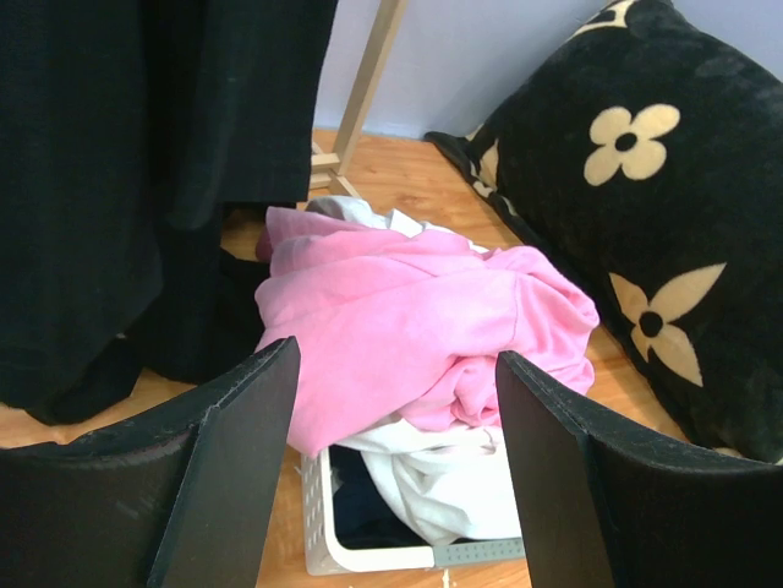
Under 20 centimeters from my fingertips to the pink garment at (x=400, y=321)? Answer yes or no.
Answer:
yes
